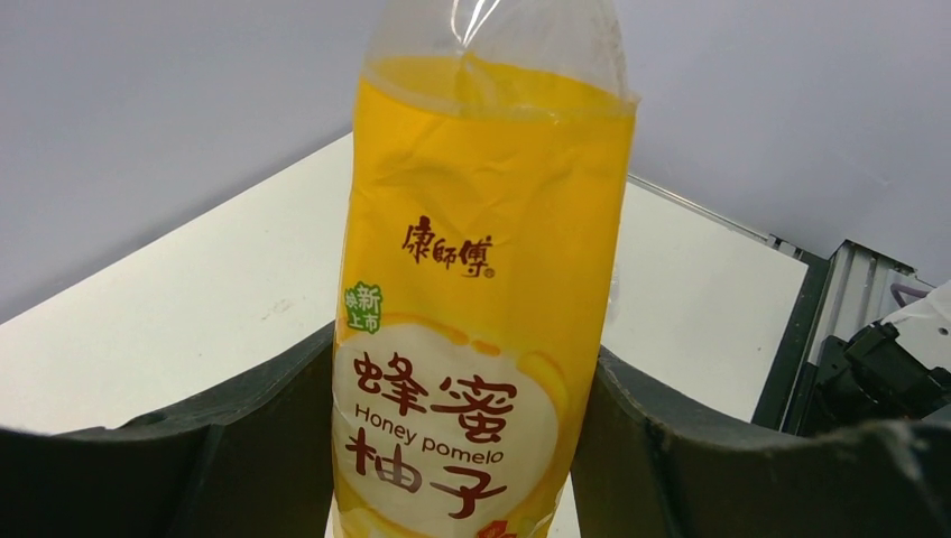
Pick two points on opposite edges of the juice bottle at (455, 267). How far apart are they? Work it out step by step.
Real span ≈ 5.0 cm
Opposite edges: (343, 257), (613, 281)
Apparent span = sqrt((613 - 343)^2 + (281 - 257)^2) = 271 px
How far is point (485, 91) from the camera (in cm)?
7.8
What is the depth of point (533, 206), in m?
0.077
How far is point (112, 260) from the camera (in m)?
0.598
